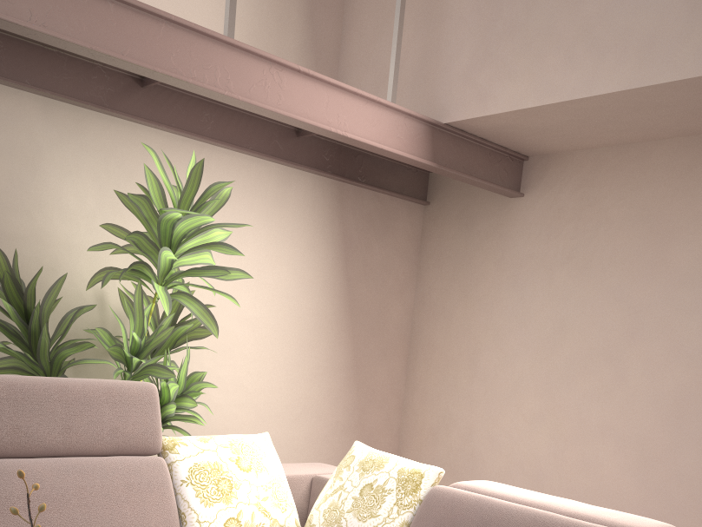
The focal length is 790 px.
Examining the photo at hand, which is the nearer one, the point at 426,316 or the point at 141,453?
the point at 141,453

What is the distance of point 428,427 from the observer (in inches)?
186

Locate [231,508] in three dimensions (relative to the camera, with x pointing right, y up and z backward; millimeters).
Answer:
(-433, -856, -2710)

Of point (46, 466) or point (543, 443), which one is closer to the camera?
point (46, 466)

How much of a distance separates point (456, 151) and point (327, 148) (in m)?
0.74

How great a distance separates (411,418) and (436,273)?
88cm

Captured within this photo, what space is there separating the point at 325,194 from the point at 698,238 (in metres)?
1.91

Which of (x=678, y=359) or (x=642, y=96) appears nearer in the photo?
(x=642, y=96)

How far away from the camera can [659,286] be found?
12.5 feet

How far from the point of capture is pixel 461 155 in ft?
13.7

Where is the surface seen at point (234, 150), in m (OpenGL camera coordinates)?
(-0.57, 0.53, -4.12)

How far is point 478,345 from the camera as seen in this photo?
179 inches

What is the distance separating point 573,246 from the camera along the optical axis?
4198 millimetres

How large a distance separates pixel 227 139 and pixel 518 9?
1440 mm

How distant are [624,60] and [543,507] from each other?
1.86 meters

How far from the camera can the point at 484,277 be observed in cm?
459

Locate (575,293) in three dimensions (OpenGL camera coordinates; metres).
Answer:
(1.15, -0.15, -4.13)

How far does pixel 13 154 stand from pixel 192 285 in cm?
93

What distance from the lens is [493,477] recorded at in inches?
170

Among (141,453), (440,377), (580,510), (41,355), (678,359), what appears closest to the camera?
(580,510)

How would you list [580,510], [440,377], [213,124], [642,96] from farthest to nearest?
[440,377]
[213,124]
[642,96]
[580,510]

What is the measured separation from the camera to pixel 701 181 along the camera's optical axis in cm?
375

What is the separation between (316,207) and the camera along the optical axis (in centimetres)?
448
